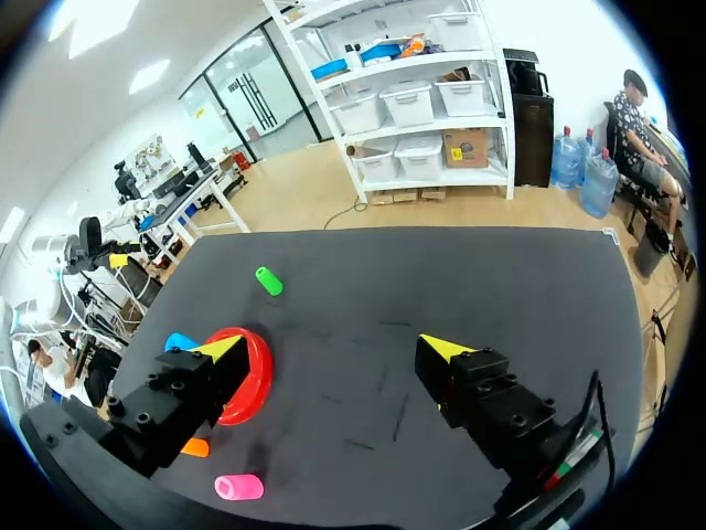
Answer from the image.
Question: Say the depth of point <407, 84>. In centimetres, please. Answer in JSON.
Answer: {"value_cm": 109.0}

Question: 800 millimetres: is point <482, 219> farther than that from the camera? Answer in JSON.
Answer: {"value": true}

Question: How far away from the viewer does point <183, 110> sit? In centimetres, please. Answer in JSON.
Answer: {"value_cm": 327.1}

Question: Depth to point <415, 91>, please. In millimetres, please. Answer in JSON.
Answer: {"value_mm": 952}

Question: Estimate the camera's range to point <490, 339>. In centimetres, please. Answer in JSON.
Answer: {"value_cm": 22.2}

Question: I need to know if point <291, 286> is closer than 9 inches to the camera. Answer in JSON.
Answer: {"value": false}

